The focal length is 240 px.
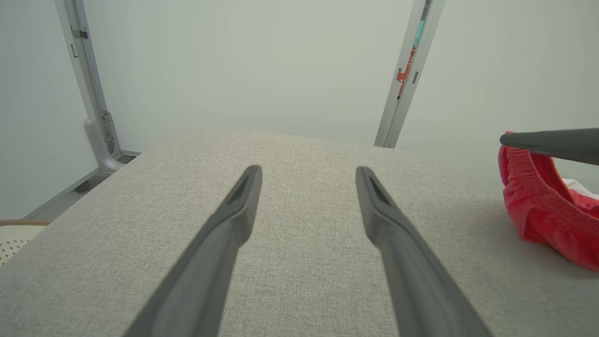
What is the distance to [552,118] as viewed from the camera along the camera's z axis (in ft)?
2.360

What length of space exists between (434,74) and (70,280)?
86.5 cm

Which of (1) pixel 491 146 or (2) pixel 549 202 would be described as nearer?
(2) pixel 549 202

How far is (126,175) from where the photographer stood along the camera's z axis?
0.347 meters

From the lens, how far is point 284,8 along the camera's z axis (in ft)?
2.101

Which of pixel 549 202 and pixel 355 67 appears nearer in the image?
pixel 549 202

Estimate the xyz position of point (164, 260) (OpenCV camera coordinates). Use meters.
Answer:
(-0.128, 0.088, 0.226)

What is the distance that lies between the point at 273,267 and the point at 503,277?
0.240 metres

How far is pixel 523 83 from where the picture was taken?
0.678 m

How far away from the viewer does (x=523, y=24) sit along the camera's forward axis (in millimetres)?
603

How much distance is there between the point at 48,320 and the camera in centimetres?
17.7

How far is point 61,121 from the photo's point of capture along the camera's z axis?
2.126ft

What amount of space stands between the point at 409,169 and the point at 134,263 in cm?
40.8

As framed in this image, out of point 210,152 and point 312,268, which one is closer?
point 312,268

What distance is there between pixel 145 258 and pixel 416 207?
0.324 meters

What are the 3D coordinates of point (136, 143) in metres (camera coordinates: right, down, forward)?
(-0.630, -0.096, 0.908)

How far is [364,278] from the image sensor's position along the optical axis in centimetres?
22.9

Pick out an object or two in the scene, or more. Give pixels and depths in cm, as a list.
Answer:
- garment [548,212]: 24.1 cm
